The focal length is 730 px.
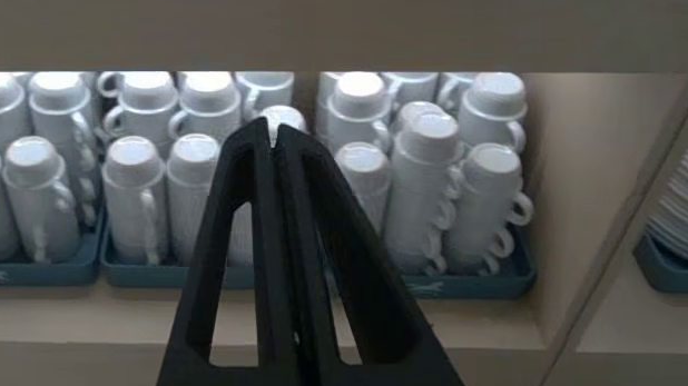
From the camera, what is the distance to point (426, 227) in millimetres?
890

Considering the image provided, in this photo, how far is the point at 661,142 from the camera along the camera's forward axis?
692 millimetres

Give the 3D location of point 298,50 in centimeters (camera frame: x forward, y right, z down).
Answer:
(56.3, -3.6, -11.0)

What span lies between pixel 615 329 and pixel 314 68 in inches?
22.59

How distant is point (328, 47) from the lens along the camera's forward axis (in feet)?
1.855

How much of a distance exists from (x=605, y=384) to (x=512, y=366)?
0.425ft

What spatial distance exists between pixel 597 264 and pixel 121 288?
545mm

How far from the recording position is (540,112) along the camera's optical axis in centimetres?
92.1

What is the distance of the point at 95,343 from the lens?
84.2 cm

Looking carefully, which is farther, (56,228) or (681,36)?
(56,228)

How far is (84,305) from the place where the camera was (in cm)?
87.3

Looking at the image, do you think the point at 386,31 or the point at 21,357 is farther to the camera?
the point at 21,357

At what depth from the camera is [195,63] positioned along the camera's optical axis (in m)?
0.561

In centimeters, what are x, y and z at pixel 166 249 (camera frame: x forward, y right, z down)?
(89.7, -22.5, 7.1)

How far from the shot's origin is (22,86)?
0.843m

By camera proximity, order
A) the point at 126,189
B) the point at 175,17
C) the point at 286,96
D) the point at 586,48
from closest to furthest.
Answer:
the point at 175,17 → the point at 586,48 → the point at 126,189 → the point at 286,96

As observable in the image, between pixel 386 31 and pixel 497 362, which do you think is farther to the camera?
pixel 497 362

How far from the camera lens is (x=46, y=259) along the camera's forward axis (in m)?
0.870

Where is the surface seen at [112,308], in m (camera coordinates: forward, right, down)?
(0.875, -0.287, 0.144)

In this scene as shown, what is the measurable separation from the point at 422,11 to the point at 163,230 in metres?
0.460

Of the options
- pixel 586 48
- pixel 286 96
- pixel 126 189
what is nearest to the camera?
pixel 586 48

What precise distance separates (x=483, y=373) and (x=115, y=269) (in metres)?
0.471

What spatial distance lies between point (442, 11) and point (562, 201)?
381 mm
